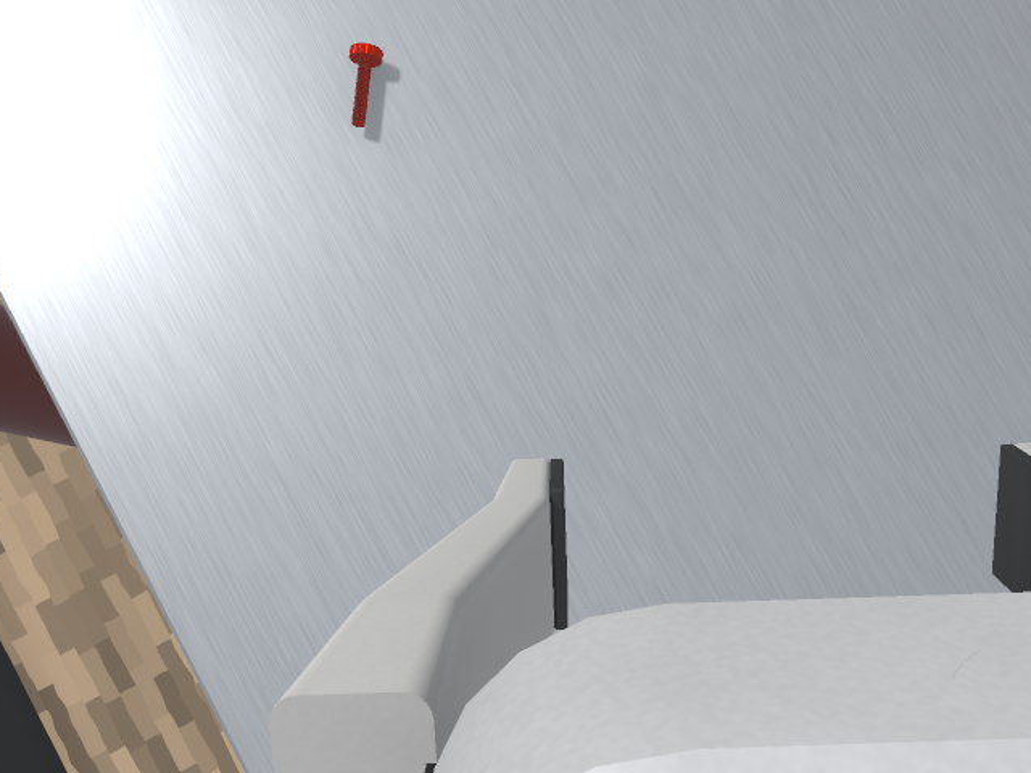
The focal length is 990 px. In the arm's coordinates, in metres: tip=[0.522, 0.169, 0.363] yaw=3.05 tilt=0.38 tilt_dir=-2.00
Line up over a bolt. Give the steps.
Bolt: pixel (364, 65)
Where the gripper would land: (574, 519)
Offset right in the picture ~ -0.087 m
Offset up in the picture ~ 0.200 m
Picture right, in the arm's axes = (cos(yaw), sin(yaw)) = (cos(3.05), sin(3.05)) = (-0.996, 0.091)
Picture up, in the arm's axes = (-sin(yaw), cos(yaw)) = (-0.091, -0.996)
Move = offset right * picture right + offset up * picture up = -0.087 * (-0.996, 0.091) + 0.200 * (-0.091, -0.996) = (0.068, -0.207) m
Goal = tip + move = (0.522, 0.169) + (0.068, -0.207) = (0.590, -0.038) m
Length of the move = sqrt(0.068**2 + (-0.207)**2) = 0.218 m
Lined up already (within 0.02 m)? 0.218 >= 0.02, so no
